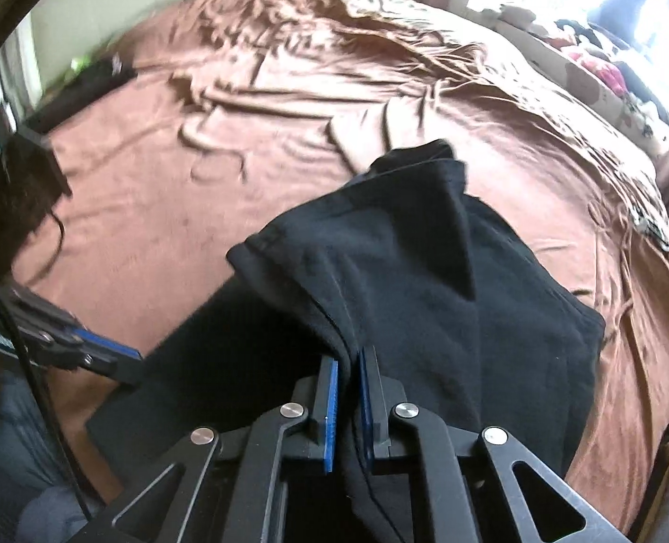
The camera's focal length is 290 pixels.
Is it the spot at pixel (508, 307) or the spot at pixel (197, 375) that's closer to the camera?
the spot at pixel (197, 375)
What's the as-the-crow-flies distance from the spot at pixel (500, 64) to the spot at pixel (508, 307)?
801 mm
How far back from the lens is the spot at pixel (337, 327)?
126 mm
How far away does the spot at pixel (500, 64) sit from the point where this was shot?
601 mm
I'd like the distance from the camera to the spot at pixel (570, 87).
848 mm
